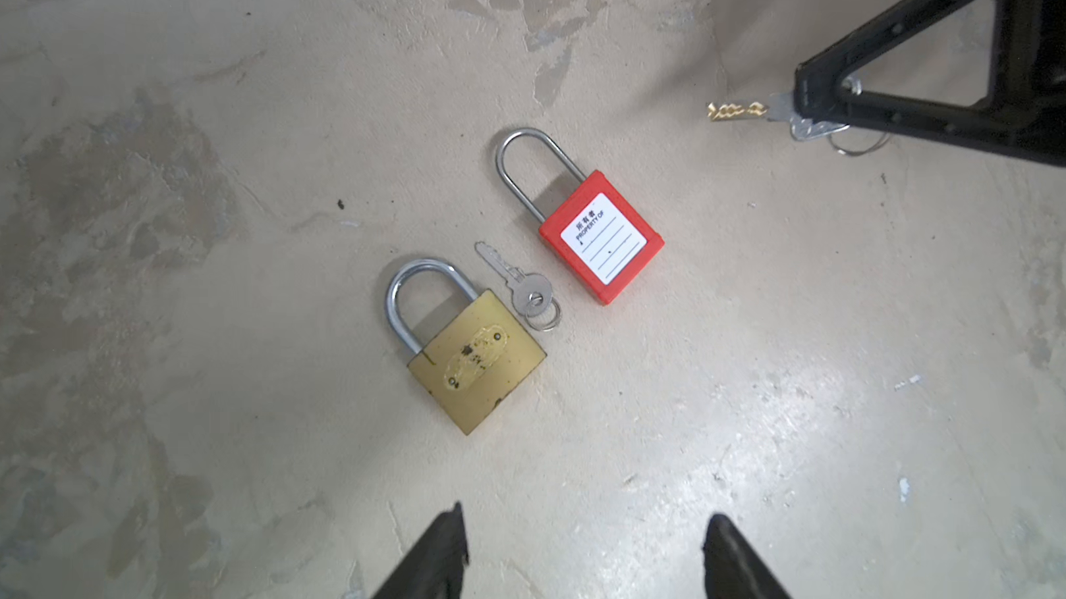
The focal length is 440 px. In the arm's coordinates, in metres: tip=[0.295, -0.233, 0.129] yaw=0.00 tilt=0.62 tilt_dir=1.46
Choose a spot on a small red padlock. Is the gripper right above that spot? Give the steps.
Small red padlock: pixel (594, 231)
Going straight down, the gripper lands at: (561, 443)
Offset right in the picture ≈ 0.014 m
Offset up in the picture ≈ 0.090 m
Picture right, in the arm's axes = (cos(yaw), sin(yaw)) = (cos(0.00), sin(0.00)) = (1.000, 0.000)
Picture up, in the arm's axes = (-sin(yaw), cos(yaw)) = (0.000, 1.000)
Move = offset right × picture right + offset up × picture up = 0.014 × (1.000, 0.000) + 0.090 × (0.000, 1.000) = (0.014, 0.090) m
Target = tip + move = (0.295, -0.233) + (0.014, 0.090) = (0.309, -0.143) m
Distance to move = √(0.014² + 0.090²) = 0.091 m
Lined up (within 0.02 m)? 0.091 ≥ 0.02, so no
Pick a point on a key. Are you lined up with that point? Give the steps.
Key: pixel (533, 289)
Going straight down, the gripper lands at: (561, 443)
Offset right in the picture ≈ -0.014 m
Offset up in the picture ≈ 0.068 m
Picture right, in the arm's axes = (cos(yaw), sin(yaw)) = (cos(0.00), sin(0.00)) = (1.000, 0.000)
Picture up, in the arm's axes = (-sin(yaw), cos(yaw)) = (0.000, 1.000)
Move = offset right × picture right + offset up × picture up = -0.014 × (1.000, 0.000) + 0.068 × (0.000, 1.000) = (-0.014, 0.068) m
Target = tip + move = (0.295, -0.233) + (-0.014, 0.068) = (0.281, -0.165) m
Distance to move = √((-0.014)² + 0.068²) = 0.069 m
Lined up (within 0.02 m)? 0.069 ≥ 0.02, so no
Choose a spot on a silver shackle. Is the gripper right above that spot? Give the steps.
Silver shackle: pixel (524, 132)
Going straight down, the gripper lands at: (561, 443)
Offset right in the picture ≈ -0.018 m
Offset up in the picture ≈ 0.136 m
Picture right, in the arm's axes = (cos(yaw), sin(yaw)) = (cos(0.00), sin(0.00)) = (1.000, 0.000)
Picture up, in the arm's axes = (-sin(yaw), cos(yaw)) = (0.000, 1.000)
Move = offset right × picture right + offset up × picture up = -0.018 × (1.000, 0.000) + 0.136 × (0.000, 1.000) = (-0.018, 0.136) m
Target = tip + move = (0.295, -0.233) + (-0.018, 0.136) = (0.277, -0.097) m
Distance to move = √((-0.018)² + 0.136²) = 0.137 m
Lined up (within 0.02 m)? 0.137 ≥ 0.02, so no
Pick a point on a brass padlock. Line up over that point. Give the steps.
Brass padlock: pixel (480, 357)
Going straight down, the gripper lands at: (561, 443)
Offset right in the picture ≈ -0.035 m
Offset up in the picture ≈ 0.038 m
Picture right, in the arm's axes = (cos(yaw), sin(yaw)) = (cos(0.00), sin(0.00)) = (1.000, 0.000)
Picture up, in the arm's axes = (-sin(yaw), cos(yaw)) = (0.000, 1.000)
Move = offset right × picture right + offset up × picture up = -0.035 × (1.000, 0.000) + 0.038 × (0.000, 1.000) = (-0.035, 0.038) m
Target = tip + move = (0.295, -0.233) + (-0.035, 0.038) = (0.260, -0.195) m
Distance to move = √((-0.035)² + 0.038²) = 0.052 m
Lined up before the move (within 0.02 m)? 0.052 ≥ 0.02, so no
